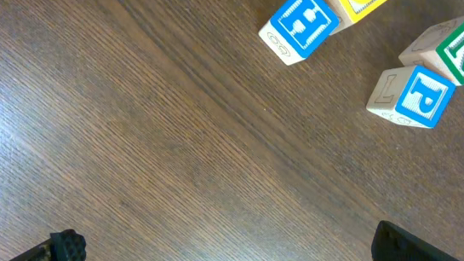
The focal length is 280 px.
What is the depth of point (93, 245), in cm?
20.0
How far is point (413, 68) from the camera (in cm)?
16.5
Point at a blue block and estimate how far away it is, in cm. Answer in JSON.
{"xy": [428, 90], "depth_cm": 16.6}
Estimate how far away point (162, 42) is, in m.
0.180
